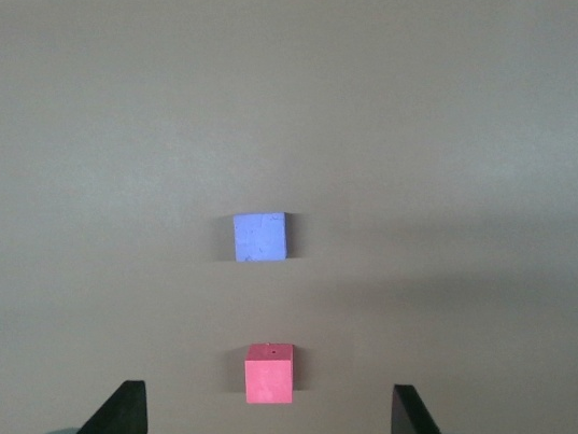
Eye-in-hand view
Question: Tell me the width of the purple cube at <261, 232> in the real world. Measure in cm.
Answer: Roughly 6.2 cm.

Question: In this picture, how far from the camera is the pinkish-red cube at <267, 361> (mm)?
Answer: About 536 mm from the camera.

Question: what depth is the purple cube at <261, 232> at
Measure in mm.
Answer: That's 511 mm.

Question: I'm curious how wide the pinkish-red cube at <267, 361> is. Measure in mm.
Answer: I'd estimate 60 mm.

